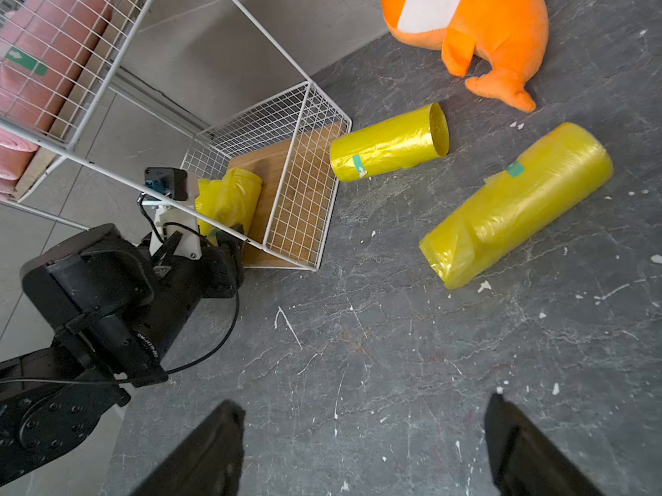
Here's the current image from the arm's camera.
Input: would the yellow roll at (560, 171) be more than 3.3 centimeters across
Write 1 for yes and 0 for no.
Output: 1
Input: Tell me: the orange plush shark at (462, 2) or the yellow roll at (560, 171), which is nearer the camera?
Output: The yellow roll
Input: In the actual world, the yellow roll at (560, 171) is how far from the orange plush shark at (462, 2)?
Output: 0.187 meters
